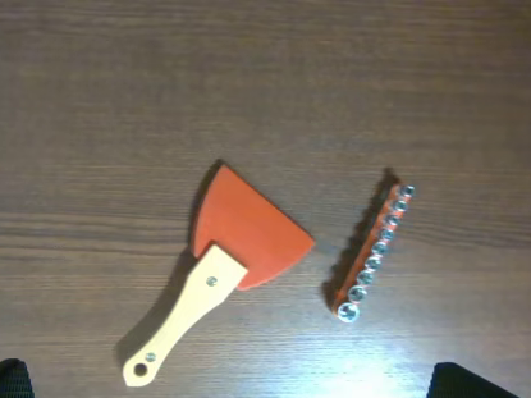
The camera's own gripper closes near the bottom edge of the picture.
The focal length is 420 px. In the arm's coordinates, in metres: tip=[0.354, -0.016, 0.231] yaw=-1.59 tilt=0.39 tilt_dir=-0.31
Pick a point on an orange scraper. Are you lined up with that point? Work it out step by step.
Orange scraper: pixel (250, 242)
Going straight down, the gripper lands at: (192, 256)
Offset right in the picture ≈ 0.045 m
Offset up in the picture ≈ 0.011 m
Picture right, in the arm's axes = (cos(yaw), sin(yaw)) = (cos(-1.59), sin(-1.59)) = (-0.019, -1.000)
Picture up, in the arm's axes = (-sin(yaw), cos(yaw)) = (1.000, -0.019)
Move = offset right * picture right + offset up * picture up = 0.045 * (-0.019, -1.000) + 0.011 * (1.000, -0.019) = (0.010, -0.045) m
New position = tip + move = (0.354, -0.016) + (0.010, -0.045) = (0.364, -0.061) m
Length of the move = sqrt(0.010^2 + (-0.045)^2) = 0.046 m
Lined up (within 0.02 m)? 0.046 >= 0.02, so no
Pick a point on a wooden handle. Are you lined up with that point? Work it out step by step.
Wooden handle: pixel (216, 275)
Going straight down, the gripper lands at: (192, 256)
Offset right in the picture ≈ 0.018 m
Offset up in the picture ≈ -0.014 m
Picture right, in the arm's axes = (cos(yaw), sin(yaw)) = (cos(-1.59), sin(-1.59)) = (-0.019, -1.000)
Picture up, in the arm's axes = (-sin(yaw), cos(yaw)) = (1.000, -0.019)
Move = offset right * picture right + offset up * picture up = 0.018 * (-0.019, -1.000) + (-0.014) * (1.000, -0.019) = (-0.014, -0.018) m
New position = tip + move = (0.354, -0.016) + (-0.014, -0.018) = (0.340, -0.034) m
Length of the move = sqrt((-0.014)^2 + (-0.018)^2) = 0.023 m
Lined up (within 0.02 m)? 0.023 >= 0.02, so no
